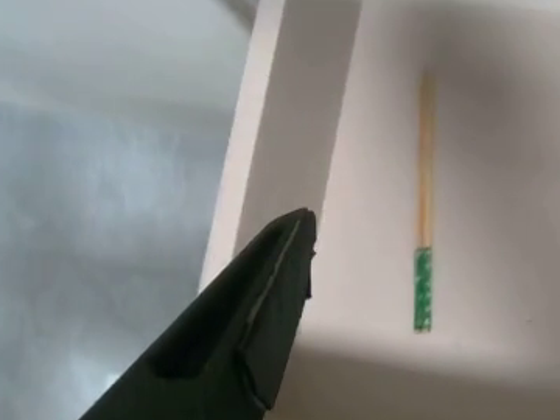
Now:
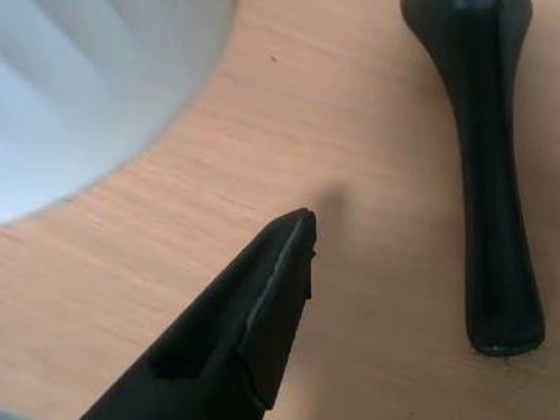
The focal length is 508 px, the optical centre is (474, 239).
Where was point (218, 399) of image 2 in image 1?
on the gripper
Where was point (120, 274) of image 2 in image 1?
out of view
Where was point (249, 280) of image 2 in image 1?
on the gripper
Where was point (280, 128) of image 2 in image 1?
out of view
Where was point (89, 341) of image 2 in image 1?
out of view
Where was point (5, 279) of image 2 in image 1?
out of view
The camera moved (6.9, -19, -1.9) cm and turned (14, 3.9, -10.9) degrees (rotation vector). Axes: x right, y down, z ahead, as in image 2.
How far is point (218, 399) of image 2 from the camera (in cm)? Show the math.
In image 1: it moves with the camera, so can't triangulate
Estimated depth ~ 7.5 cm
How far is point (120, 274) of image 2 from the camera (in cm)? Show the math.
In image 1: out of view, so can't triangulate
Estimated depth ~ 15.4 cm
